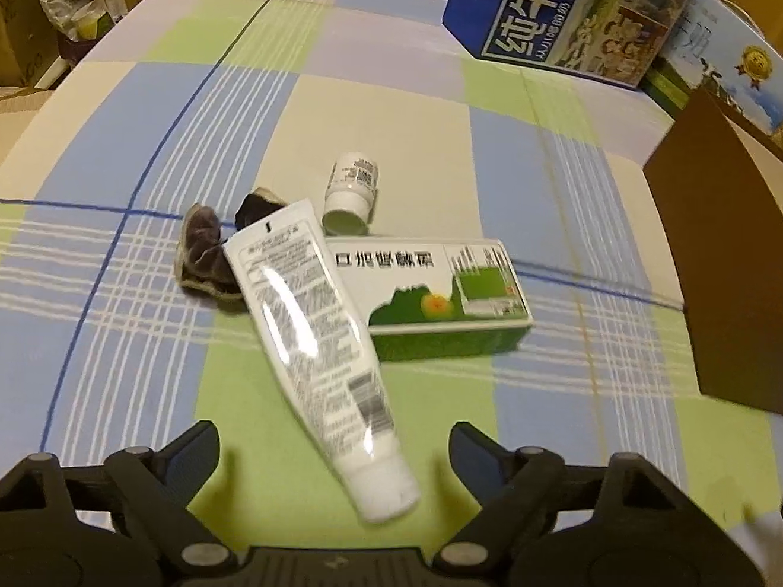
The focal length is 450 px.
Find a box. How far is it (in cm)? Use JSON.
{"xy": [427, 299], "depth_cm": 20.7}
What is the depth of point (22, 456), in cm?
16.7
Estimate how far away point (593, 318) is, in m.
0.252
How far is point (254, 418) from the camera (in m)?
0.197
